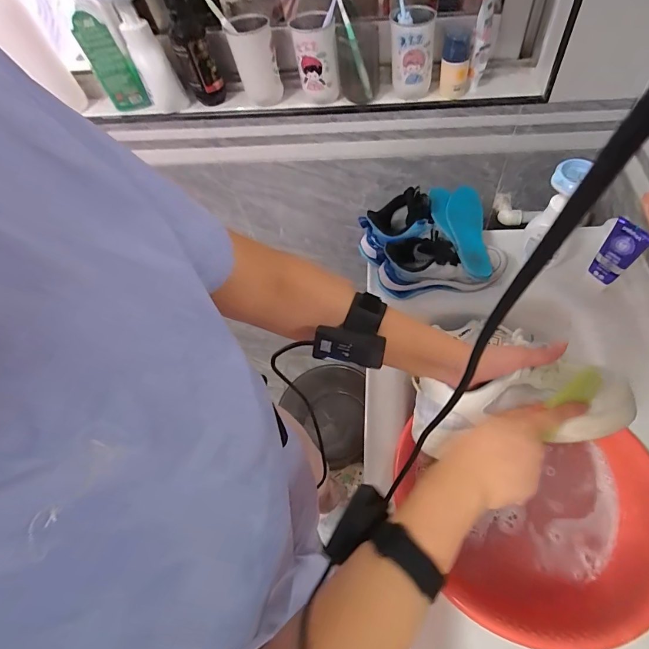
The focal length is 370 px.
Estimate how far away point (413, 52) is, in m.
0.613
